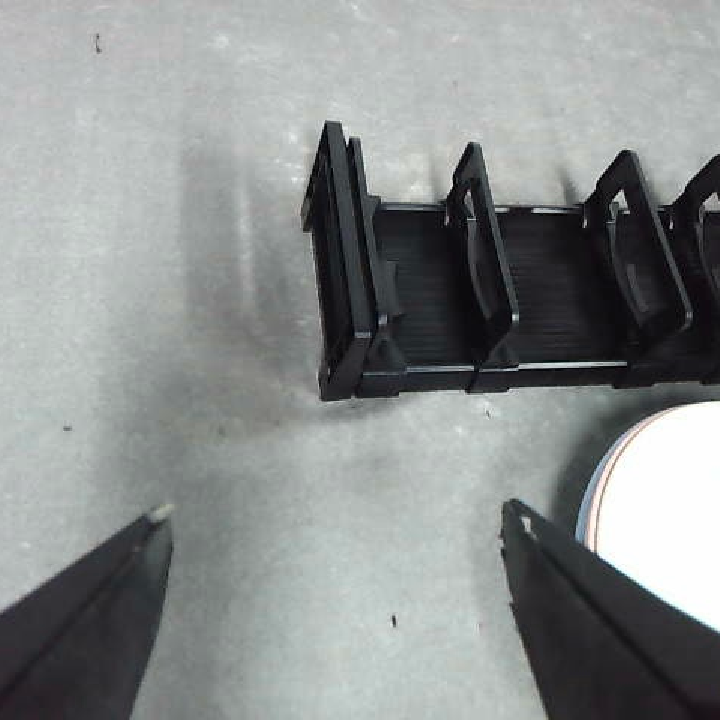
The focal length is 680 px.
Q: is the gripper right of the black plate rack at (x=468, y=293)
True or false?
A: False.
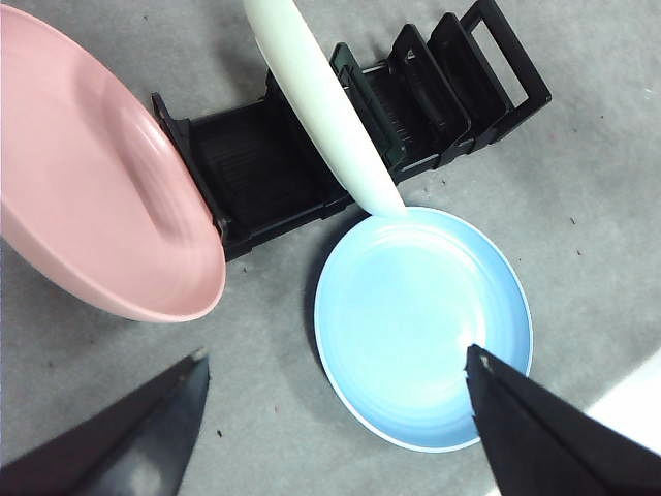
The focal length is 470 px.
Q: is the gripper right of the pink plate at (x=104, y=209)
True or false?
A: True.
